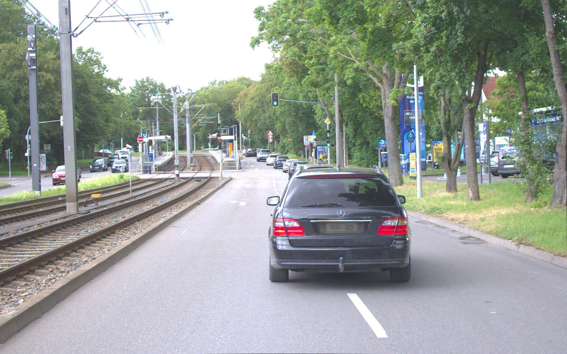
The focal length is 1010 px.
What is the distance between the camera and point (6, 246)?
17943 mm

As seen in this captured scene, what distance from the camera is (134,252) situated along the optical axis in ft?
54.6

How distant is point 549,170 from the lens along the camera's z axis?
24103mm

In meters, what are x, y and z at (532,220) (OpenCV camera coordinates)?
(4.91, 0.92, 19.79)

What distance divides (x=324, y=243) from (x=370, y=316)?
1.58 metres

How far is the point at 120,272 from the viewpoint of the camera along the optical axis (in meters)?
14.3

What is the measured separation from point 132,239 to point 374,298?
8635mm

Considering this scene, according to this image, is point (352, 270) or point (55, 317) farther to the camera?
point (352, 270)

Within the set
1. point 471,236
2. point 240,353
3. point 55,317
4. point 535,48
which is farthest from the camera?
point 535,48

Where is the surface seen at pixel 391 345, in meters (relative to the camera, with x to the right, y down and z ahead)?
(0.93, 1.46, 8.61)

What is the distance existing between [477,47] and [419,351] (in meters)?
17.4

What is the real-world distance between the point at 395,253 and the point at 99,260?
5404mm

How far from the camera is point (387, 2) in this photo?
26994 mm

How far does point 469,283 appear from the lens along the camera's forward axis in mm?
12896

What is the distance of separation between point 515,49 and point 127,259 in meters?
13.1

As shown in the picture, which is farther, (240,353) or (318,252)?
(318,252)

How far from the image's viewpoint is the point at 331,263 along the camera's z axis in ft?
38.2

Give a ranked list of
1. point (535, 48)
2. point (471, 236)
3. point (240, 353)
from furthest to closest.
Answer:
point (535, 48) → point (471, 236) → point (240, 353)

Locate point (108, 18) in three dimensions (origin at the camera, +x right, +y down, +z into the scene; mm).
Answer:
(-5353, -4773, 31269)

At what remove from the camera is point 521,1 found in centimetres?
2334

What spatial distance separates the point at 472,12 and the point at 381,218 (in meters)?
12.0

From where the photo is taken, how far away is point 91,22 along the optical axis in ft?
99.8

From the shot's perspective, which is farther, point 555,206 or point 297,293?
point 555,206
